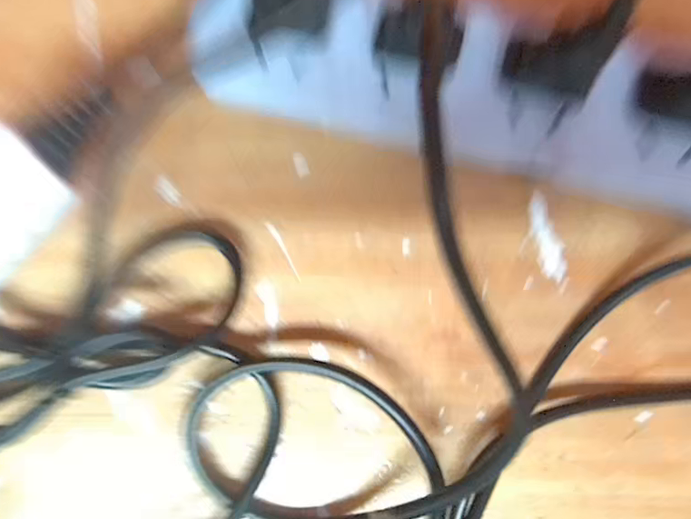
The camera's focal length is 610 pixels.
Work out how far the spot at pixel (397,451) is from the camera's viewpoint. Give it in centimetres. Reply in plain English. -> In this image, the depth of the spot at pixel (397,451) is roughly 23.3 cm.
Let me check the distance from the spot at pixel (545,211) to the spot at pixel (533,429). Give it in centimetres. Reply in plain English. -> The spot at pixel (533,429) lies at a distance from the spot at pixel (545,211) of about 7.4 cm.
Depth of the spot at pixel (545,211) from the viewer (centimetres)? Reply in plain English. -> The camera sees the spot at pixel (545,211) at a depth of 23.8 cm.
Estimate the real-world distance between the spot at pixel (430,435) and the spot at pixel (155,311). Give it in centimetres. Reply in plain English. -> The segment joining the spot at pixel (430,435) and the spot at pixel (155,311) has a length of 11.1 cm.
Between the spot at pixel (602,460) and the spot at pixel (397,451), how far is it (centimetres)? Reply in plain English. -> The distance from the spot at pixel (397,451) to the spot at pixel (602,460) is 7.3 cm.
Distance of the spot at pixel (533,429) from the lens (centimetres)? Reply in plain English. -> The distance from the camera to the spot at pixel (533,429) is 23.5 cm.
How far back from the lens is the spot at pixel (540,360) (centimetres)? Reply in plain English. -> The spot at pixel (540,360) sits 23.8 cm from the camera.
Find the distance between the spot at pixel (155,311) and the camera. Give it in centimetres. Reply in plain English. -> The estimated depth of the spot at pixel (155,311) from the camera is 22.6 cm.
